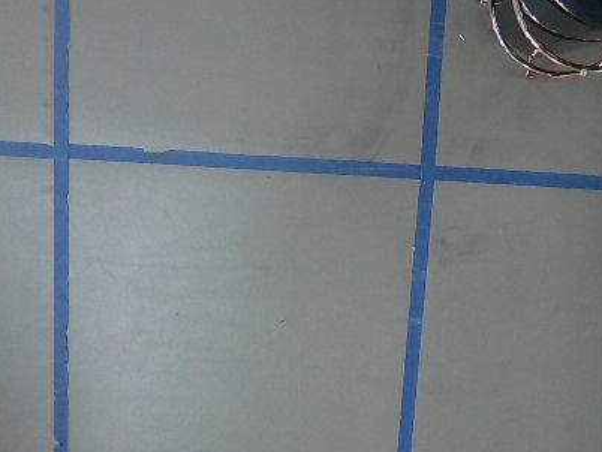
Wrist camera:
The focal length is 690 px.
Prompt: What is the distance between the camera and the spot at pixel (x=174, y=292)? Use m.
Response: 0.493 m

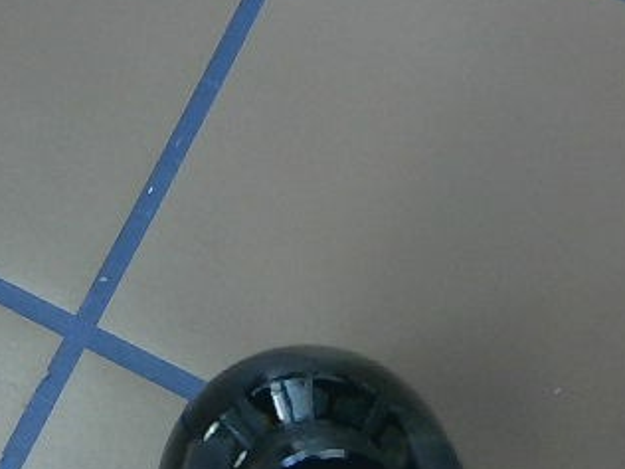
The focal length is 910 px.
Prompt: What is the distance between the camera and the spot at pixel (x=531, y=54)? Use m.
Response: 0.408 m

